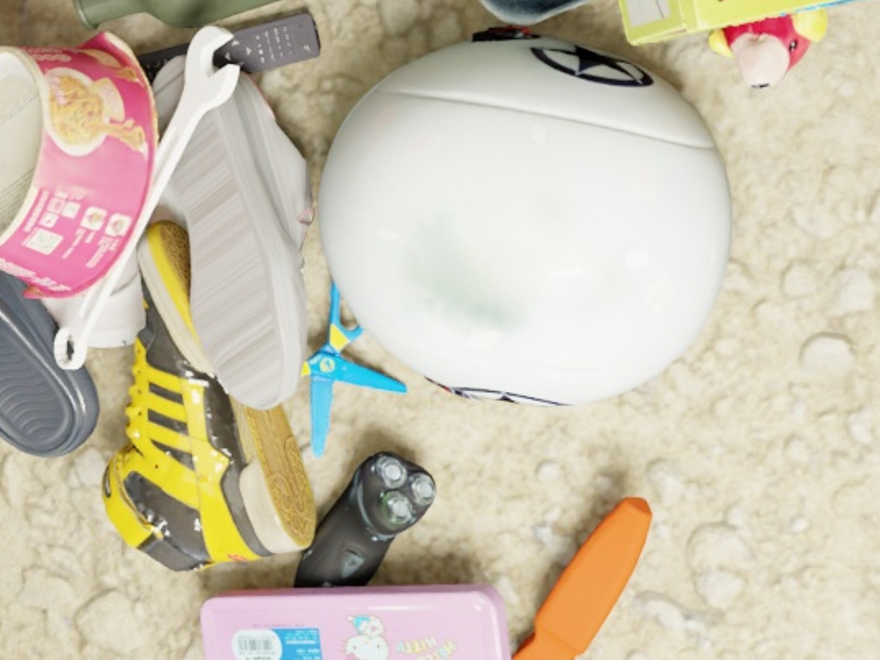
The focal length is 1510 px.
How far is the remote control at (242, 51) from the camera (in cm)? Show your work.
Edges: (148, 78), (318, 30)
Physical size parallel to the image plane ≈ 12.1 cm
Size in the image = √((318 − 148)² + (78 − 30)²) = 177 px
Depth = focal length × physical size / size in the image = 1510 × 12.1 / 177 = 103.2 cm
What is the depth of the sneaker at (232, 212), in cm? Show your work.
Edges: (240, 75), (252, 408)
Physical size parallel to the image plane ≈ 21.6 cm
Size in the image = √((252 − 240)² + (408 − 75)²) = 333 px
Depth = focal length × physical size / size in the image = 1510 × 21.6 / 333 = 97.9 cm
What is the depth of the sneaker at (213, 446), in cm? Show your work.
Edges: (151, 224), (255, 559)
Physical size parallel to the image plane ≈ 24.0 cm
Size in the image = √((255 − 151)² + (559 − 224)²) = 351 px
Depth = focal length × physical size / size in the image = 1510 × 24.0 / 351 = 103.2 cm
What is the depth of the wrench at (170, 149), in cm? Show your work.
Edges: (229, 30), (73, 369)
Physical size parallel to the image plane ≈ 24.3 cm
Size in the image = √((229 − 73)² + (369 − 30)²) = 373 px
Depth = focal length × physical size / size in the image = 1510 × 24.3 / 373 = 98.4 cm
